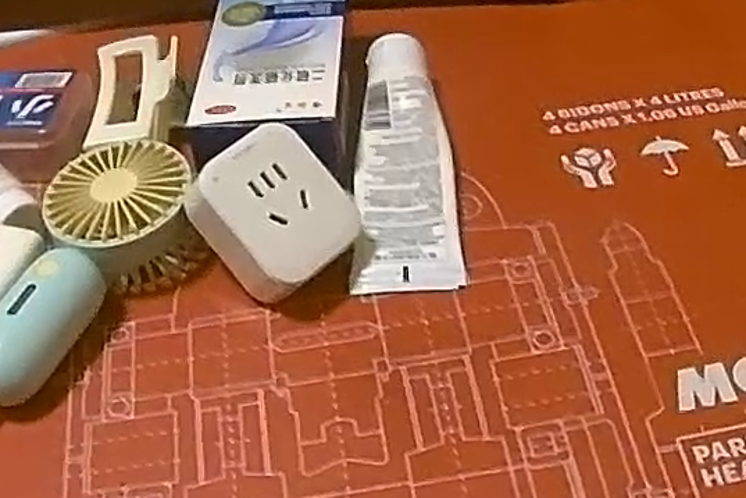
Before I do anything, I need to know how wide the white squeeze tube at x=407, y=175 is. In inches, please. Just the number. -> 1.6
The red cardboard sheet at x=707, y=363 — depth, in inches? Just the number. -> 13.9
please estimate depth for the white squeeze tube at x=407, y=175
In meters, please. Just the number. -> 0.432
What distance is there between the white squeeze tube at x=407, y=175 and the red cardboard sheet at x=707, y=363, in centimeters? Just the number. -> 14.9
